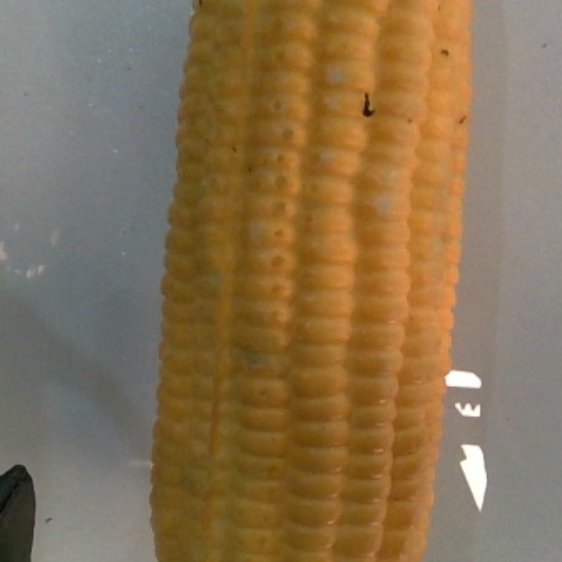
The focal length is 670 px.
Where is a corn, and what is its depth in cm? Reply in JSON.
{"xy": [313, 238], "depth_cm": 9.5}
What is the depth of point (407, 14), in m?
0.092
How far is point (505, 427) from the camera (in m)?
0.143
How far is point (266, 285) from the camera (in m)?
0.096
